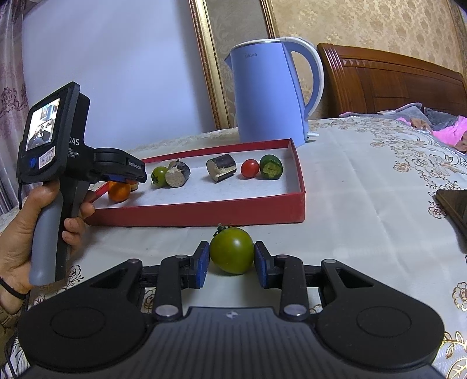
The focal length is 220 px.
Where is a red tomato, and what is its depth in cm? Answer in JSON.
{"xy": [250, 167], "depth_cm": 30.9}
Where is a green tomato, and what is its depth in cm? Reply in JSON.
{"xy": [232, 246], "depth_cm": 13.4}
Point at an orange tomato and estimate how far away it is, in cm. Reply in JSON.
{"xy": [119, 191], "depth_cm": 32.7}
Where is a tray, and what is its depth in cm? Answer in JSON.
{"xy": [237, 200], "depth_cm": 20.6}
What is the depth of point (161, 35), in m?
0.90
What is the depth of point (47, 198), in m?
0.14
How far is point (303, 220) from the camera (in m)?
0.21
